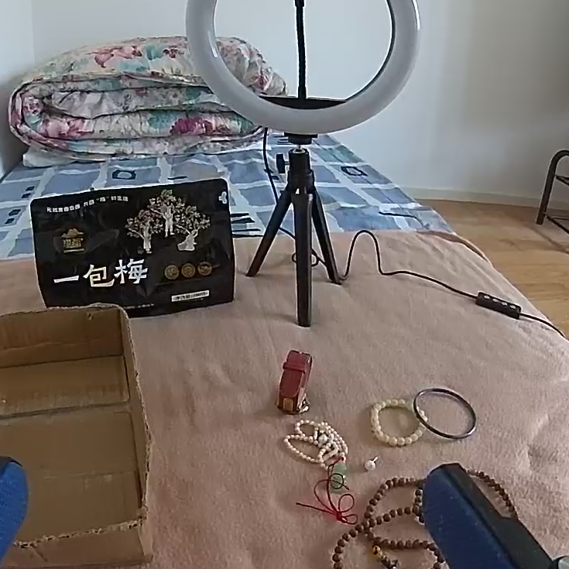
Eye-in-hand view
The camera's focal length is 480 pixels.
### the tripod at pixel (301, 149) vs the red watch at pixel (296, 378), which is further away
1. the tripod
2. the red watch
1

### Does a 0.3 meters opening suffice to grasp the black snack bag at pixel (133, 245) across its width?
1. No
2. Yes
2

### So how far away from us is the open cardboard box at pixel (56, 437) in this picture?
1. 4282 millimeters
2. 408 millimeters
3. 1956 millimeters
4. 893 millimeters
2

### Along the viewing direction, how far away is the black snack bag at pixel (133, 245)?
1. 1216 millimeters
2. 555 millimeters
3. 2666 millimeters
2

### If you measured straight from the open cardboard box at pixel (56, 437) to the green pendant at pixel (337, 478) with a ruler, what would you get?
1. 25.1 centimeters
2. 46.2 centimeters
1

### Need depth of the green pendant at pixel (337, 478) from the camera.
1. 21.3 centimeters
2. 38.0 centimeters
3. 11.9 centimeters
2

